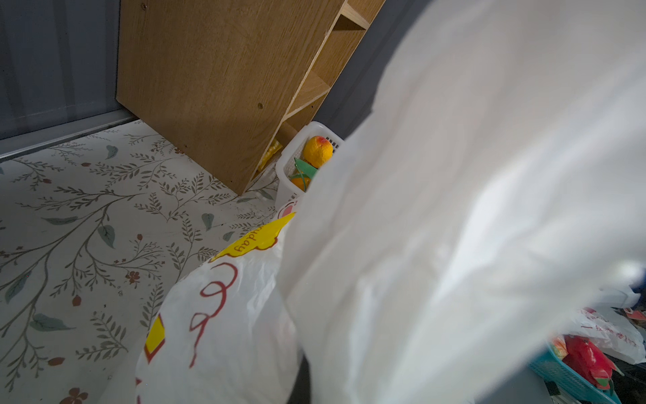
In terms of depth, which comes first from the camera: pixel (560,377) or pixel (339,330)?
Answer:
pixel (339,330)
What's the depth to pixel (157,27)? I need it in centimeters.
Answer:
I'd estimate 31.6 centimetres.
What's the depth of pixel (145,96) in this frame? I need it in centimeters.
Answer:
Maybe 37.6 centimetres.
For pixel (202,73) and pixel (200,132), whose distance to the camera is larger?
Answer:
Pixel (200,132) is deeper.
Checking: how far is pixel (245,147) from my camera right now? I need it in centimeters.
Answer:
Approximately 37.5 centimetres.
